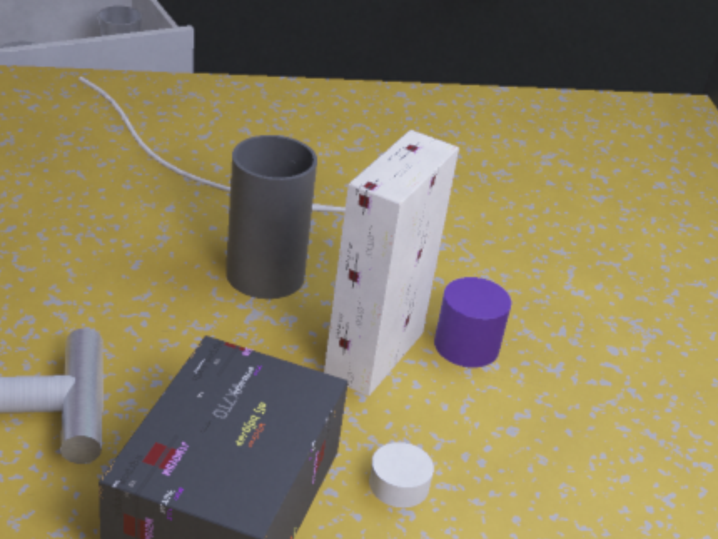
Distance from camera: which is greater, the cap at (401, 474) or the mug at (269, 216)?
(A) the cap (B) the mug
B
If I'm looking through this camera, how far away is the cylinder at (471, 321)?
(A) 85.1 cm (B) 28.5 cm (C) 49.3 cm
A
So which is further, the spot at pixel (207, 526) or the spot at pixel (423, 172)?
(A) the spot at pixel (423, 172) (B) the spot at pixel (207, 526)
A
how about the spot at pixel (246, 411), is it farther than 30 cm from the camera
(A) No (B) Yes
B
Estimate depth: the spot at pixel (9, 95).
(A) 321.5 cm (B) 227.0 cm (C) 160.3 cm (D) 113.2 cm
D
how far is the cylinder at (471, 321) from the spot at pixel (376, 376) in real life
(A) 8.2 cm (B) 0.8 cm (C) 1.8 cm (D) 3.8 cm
A
